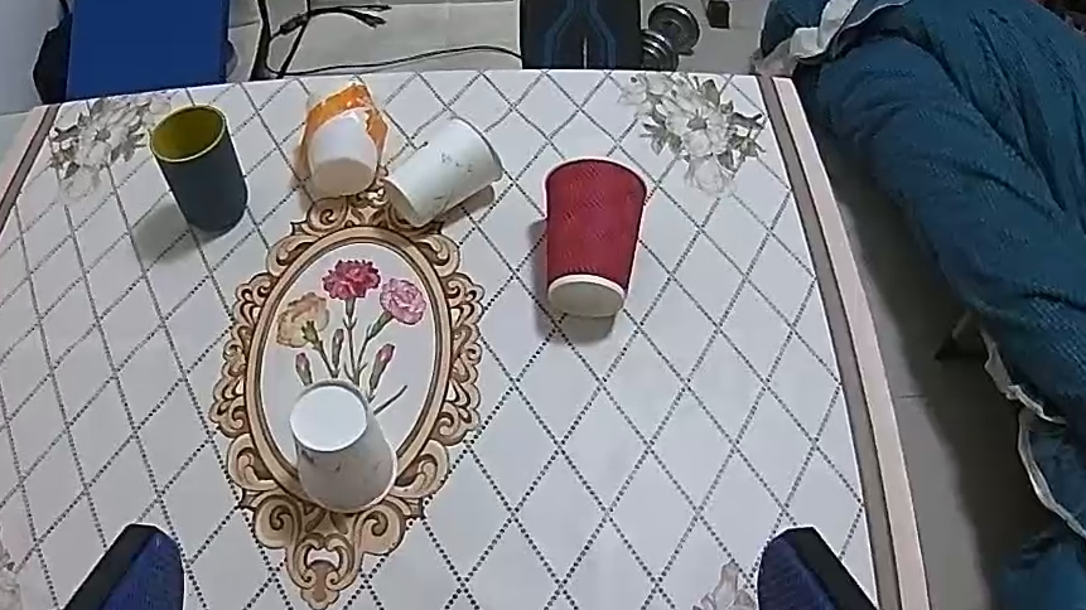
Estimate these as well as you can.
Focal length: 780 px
Which half of the photo could be discarded by mistake without losing the white cup at pixel column 343, row 451, right or left? Right.
Starting from the centre of the picture, which direction leads away from the white cup at pixel column 343, row 451, left or right? Right.
